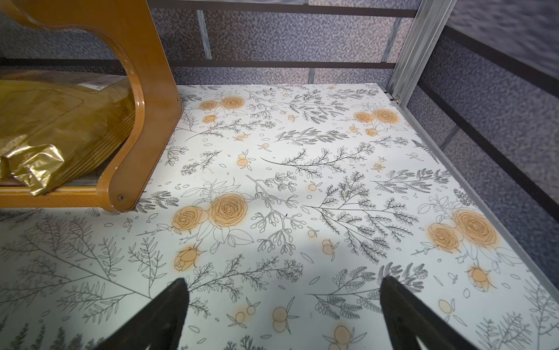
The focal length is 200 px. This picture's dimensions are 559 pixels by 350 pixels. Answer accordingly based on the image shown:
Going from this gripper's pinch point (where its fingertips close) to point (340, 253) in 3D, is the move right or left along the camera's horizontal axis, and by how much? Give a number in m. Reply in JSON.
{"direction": "right", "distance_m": 0.055}

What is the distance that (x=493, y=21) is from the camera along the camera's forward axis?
278mm

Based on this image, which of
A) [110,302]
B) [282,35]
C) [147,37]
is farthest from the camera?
[282,35]

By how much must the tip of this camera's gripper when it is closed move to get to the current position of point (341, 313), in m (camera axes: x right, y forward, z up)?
(0.046, 0.061, -0.051)

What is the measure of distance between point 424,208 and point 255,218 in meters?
0.192

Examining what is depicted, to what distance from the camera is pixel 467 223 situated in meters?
0.215

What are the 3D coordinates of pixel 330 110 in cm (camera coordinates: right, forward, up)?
(8.5, 34.3, 10.8)

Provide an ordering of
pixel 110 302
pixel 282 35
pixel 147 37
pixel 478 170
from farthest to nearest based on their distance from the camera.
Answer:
pixel 282 35 > pixel 478 170 > pixel 147 37 > pixel 110 302

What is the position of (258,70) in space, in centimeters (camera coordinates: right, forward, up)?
(-4.8, 40.8, 20.6)

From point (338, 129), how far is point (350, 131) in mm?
20

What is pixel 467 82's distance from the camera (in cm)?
31.8

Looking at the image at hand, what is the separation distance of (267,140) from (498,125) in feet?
1.076

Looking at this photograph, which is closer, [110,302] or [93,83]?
[110,302]

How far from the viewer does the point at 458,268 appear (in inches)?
7.23

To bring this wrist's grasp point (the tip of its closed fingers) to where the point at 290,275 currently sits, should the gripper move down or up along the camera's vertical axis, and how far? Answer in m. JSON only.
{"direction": "down", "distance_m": 0.030}

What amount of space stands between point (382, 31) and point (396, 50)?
0.172 ft

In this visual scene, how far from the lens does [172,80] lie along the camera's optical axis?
0.282 m

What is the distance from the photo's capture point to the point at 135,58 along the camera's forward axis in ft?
0.667

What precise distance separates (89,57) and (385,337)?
56.1 centimetres

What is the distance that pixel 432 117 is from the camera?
0.388m

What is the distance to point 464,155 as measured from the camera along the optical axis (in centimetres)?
32.6

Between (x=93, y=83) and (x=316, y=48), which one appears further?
(x=316, y=48)

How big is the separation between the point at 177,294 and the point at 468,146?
43.2cm

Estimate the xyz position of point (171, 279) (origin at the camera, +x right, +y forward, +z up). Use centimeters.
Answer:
(-9.3, 16.5, -8.1)

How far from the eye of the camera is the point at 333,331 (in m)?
0.148

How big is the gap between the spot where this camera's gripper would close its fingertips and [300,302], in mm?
80

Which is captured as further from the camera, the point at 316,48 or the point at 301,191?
the point at 316,48
